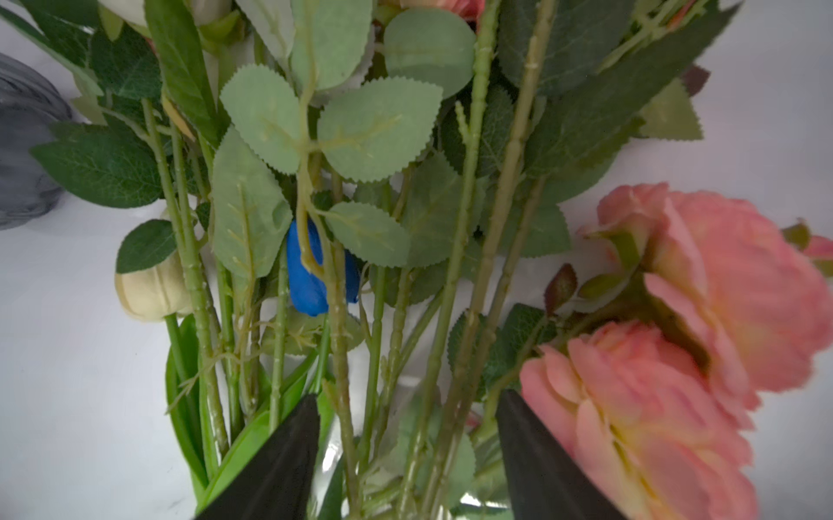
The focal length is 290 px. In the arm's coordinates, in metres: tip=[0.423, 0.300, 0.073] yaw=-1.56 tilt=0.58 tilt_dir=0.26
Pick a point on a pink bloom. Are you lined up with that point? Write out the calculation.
Pink bloom: at (722, 291)
Where the gripper would land: (424, 368)
Offset right in the picture ≈ 0.085 m
Offset up in the picture ≈ 0.039 m
Picture right, in the arm's axes = (cos(yaw), sin(yaw)) = (cos(-1.56), sin(-1.56)) = (0.011, -1.000)
Picture up, in the arm's axes = (-sin(yaw), cos(yaw)) = (1.000, 0.011)
Move = offset right × picture right + offset up × picture up = 0.085 × (0.011, -1.000) + 0.039 × (1.000, 0.011) = (0.040, -0.085) m
Goal = tip + move = (0.423, 0.300) + (0.040, -0.085) = (0.463, 0.215) m
Length of the move = √(0.040² + (-0.085)²) = 0.094 m
Lined up (within 0.02 m)? 0.094 ≥ 0.02, so no
